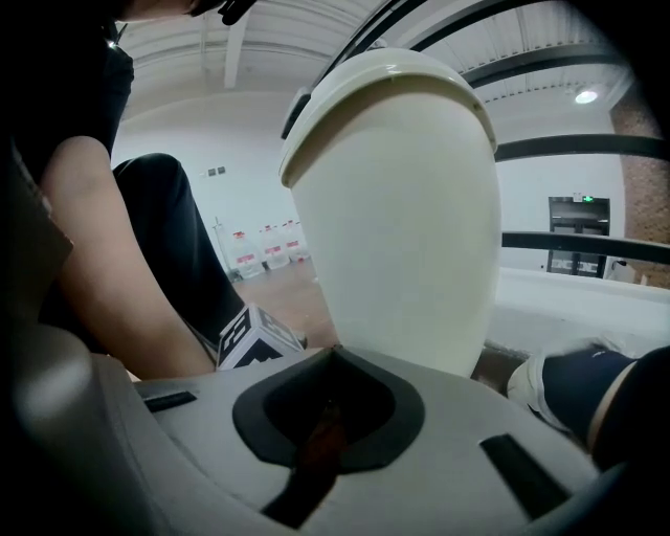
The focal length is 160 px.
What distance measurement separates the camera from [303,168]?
0.142 meters

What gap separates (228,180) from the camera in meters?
1.695

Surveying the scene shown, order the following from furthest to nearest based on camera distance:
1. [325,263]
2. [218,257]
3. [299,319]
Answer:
1. [218,257]
2. [299,319]
3. [325,263]

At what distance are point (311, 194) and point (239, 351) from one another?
156 mm

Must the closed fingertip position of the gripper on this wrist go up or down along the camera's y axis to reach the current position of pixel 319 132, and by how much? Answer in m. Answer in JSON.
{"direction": "up", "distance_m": 0.159}

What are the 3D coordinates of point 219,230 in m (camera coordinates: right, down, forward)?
(-1.466, -0.437, 1.725)

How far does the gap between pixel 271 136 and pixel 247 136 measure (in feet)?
1.138

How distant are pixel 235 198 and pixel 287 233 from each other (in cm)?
84.7

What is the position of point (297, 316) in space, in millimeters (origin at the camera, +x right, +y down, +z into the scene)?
(-160, 222, 653)

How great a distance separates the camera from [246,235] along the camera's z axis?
1.886m

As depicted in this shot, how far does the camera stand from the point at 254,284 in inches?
55.65

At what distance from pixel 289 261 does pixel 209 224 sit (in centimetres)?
115.6

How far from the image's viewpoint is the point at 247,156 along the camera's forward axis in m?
1.748

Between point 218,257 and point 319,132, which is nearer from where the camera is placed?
point 319,132

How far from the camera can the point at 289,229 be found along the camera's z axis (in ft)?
6.909

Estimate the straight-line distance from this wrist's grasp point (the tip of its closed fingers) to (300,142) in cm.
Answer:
15.5

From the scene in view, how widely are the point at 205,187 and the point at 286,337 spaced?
2.396m

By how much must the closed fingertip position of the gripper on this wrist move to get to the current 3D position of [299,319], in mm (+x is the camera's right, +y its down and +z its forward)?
(-137, 173, 518)

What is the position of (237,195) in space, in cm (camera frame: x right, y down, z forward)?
(-127.5, -91.4, 177.5)

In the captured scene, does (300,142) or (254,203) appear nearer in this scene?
(300,142)

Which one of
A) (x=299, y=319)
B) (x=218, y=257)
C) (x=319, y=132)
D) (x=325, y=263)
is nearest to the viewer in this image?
(x=319, y=132)

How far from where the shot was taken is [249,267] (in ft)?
6.313

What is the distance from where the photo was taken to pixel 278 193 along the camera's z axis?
2.018 metres

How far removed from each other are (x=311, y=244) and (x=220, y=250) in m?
2.122

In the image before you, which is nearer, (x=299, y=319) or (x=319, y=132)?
(x=319, y=132)

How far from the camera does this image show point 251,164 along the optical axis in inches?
70.75
